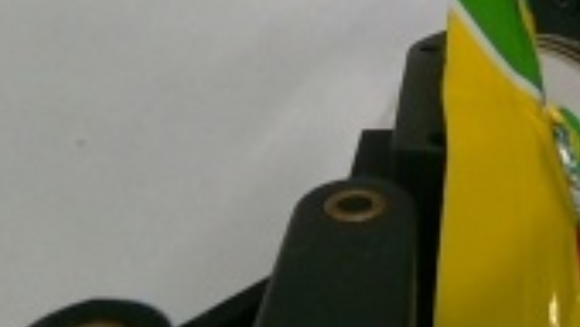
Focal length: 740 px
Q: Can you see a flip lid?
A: no
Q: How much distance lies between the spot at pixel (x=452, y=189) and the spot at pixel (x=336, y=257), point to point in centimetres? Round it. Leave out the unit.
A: 2
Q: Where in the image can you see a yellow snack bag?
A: (x=499, y=236)
